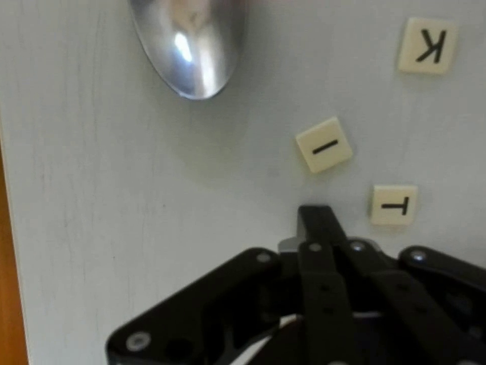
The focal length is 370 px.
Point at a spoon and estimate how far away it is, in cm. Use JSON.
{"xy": [193, 45], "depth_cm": 11.9}
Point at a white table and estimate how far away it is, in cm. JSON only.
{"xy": [116, 213], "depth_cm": 17.0}
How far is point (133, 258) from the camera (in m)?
0.180
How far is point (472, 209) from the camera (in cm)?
16.6
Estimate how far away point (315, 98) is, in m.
0.148
